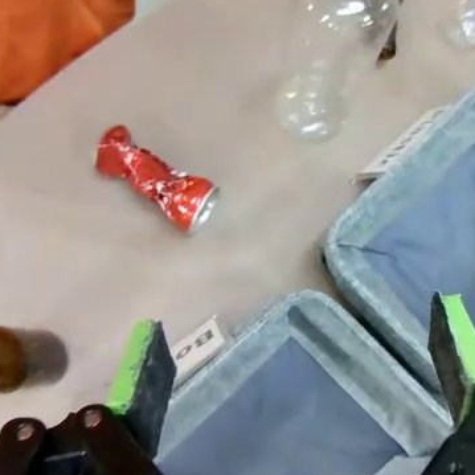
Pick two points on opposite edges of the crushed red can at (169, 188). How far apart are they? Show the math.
Real span ≈ 12.5 cm
Edges: (98, 143), (210, 214)
Span in the image = √((210 - 98)² + (214 - 143)²) = 133 px
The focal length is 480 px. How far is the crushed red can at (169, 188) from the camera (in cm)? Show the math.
Depth = focal length × real span / span in the image = 480 × 12.5 / 133 = 45.1 cm
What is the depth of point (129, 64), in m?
0.507
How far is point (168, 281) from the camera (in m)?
0.444
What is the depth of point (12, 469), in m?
0.076
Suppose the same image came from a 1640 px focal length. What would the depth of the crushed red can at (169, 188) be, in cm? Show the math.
Depth = focal length × real span / span in the image = 1640 × 12.5 / 133 = 154.1 cm
